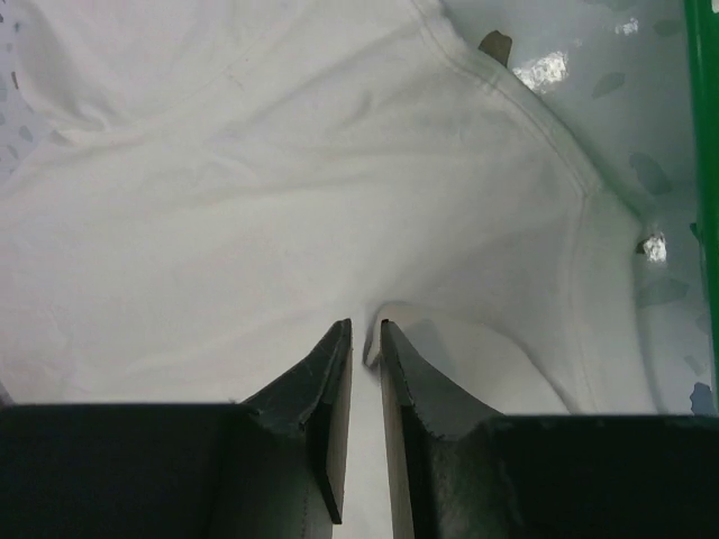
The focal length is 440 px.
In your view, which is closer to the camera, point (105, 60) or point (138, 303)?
point (105, 60)

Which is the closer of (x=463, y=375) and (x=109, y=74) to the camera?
(x=463, y=375)

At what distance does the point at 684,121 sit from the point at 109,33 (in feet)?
0.946

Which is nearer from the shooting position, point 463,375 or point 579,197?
point 579,197

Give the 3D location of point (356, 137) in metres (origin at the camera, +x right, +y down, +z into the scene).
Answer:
(-0.006, -0.066, 0.209)

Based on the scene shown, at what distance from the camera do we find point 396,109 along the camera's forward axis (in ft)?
0.643

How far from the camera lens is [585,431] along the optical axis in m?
0.032

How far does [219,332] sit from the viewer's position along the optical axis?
1.013 ft

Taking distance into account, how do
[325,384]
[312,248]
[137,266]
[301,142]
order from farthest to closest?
[137,266] > [312,248] > [301,142] > [325,384]

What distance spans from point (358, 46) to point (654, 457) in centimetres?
19.9

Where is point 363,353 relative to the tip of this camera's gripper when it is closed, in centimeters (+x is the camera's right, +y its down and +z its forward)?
(-0.2, 2.7, 11.0)

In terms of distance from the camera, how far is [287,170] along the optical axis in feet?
0.765

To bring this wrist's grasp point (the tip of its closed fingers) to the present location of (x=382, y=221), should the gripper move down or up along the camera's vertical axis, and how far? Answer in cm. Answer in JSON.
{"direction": "up", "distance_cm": 4.5}

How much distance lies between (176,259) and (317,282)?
0.111m

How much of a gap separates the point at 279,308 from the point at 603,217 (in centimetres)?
18.4

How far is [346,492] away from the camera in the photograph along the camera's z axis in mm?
317

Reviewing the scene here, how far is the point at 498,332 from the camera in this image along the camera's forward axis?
217 mm

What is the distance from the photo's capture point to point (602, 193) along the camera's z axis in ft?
0.570

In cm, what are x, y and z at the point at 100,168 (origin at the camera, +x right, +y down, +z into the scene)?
(-18.2, -7.3, 29.7)

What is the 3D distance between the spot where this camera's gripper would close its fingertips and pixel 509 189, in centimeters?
9.1

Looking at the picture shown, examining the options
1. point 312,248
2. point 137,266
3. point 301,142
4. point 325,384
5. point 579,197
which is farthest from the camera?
point 137,266

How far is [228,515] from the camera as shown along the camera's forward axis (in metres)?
0.035

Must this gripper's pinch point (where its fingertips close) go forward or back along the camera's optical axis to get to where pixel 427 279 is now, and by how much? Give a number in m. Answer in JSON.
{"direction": "forward", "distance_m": 0.073}

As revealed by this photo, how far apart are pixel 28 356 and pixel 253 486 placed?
0.547 meters

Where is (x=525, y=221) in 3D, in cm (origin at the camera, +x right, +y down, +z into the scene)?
(6.8, -2.4, 19.1)

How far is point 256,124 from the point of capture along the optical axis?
0.755 feet

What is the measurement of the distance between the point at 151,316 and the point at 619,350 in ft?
1.023
